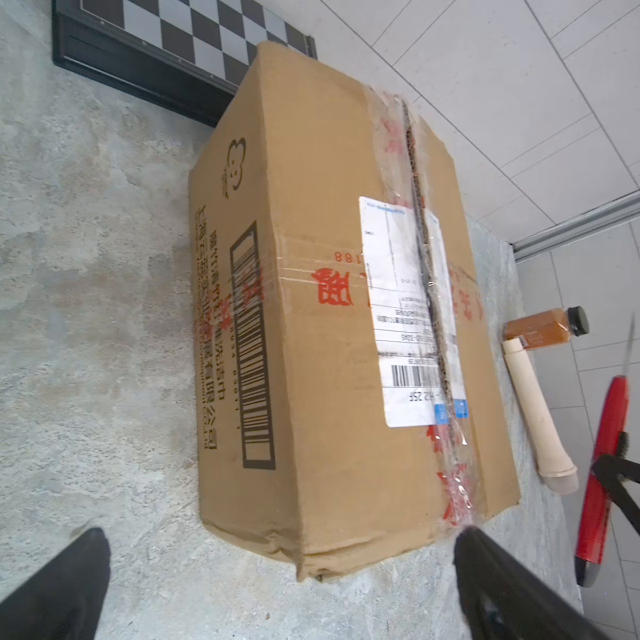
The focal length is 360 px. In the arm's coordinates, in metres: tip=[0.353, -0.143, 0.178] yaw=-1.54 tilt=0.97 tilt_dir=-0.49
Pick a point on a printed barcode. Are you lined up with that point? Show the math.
Printed barcode: pixel (410, 376)
Going straight down, the gripper lands at: (118, 507)
Offset right in the image ~ 0.115 m
Offset up in the image ~ 0.064 m
Image right, in the arm's axes = (cos(yaw), sin(yaw)) = (cos(-1.54), sin(-1.54)) = (0.031, -1.000)
Image up, in the arm's axes = (-sin(yaw), cos(yaw)) = (1.000, 0.031)
Move = offset right * image right + offset up * image up = 0.115 * (0.031, -1.000) + 0.064 * (1.000, 0.031) = (0.068, -0.113) m
New position = tip + move = (0.353, -0.143) + (0.068, -0.113) = (0.421, -0.256) m
Length of the move = sqrt(0.068**2 + (-0.113)**2) = 0.132 m
Lined up (within 0.02 m)? 0.132 >= 0.02, so no
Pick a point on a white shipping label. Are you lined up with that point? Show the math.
White shipping label: pixel (406, 343)
Going straight down, the gripper lands at: (118, 507)
Offset right in the image ~ 0.114 m
Offset up in the image ~ 0.083 m
Image right, in the arm's axes = (cos(yaw), sin(yaw)) = (cos(-1.54), sin(-1.54)) = (0.031, -1.000)
Image up, in the arm's axes = (-sin(yaw), cos(yaw)) = (1.000, 0.031)
Move = offset right * image right + offset up * image up = 0.114 * (0.031, -1.000) + 0.083 * (1.000, 0.031) = (0.087, -0.111) m
New position = tip + move = (0.353, -0.143) + (0.087, -0.111) = (0.440, -0.254) m
Length of the move = sqrt(0.087**2 + (-0.111)**2) = 0.141 m
Lined up (within 0.02 m)? 0.141 >= 0.02, so no
